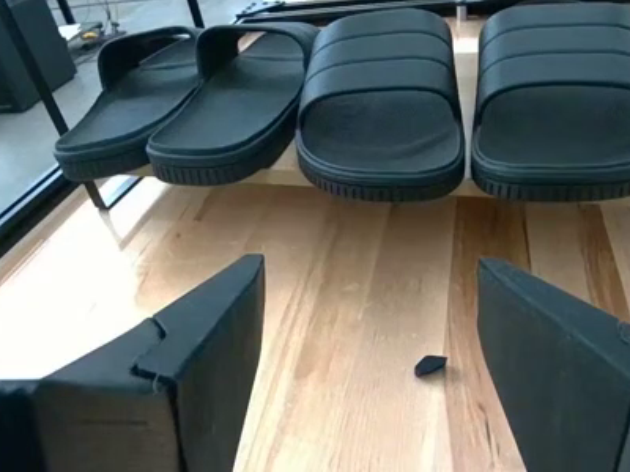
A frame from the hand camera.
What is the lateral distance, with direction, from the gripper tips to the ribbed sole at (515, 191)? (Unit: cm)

About 7.7 centimeters right, I think.

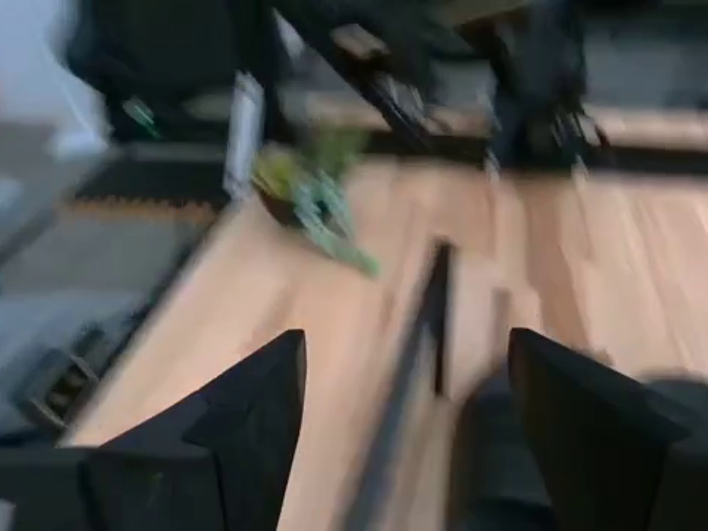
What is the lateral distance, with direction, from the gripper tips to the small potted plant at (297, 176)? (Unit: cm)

About 8.8 centimeters left, I think.

